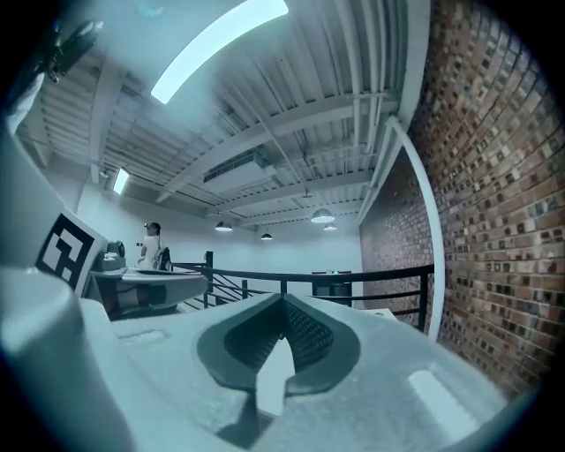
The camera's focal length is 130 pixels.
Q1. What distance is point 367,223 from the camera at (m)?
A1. 4.011 metres

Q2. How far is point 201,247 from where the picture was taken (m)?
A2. 4.413 metres

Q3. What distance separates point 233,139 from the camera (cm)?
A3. 173.0 centimetres

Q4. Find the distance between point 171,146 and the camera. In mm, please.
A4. 1689 millimetres

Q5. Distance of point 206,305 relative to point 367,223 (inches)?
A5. 190.2 inches

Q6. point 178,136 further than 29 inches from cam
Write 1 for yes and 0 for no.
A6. 1

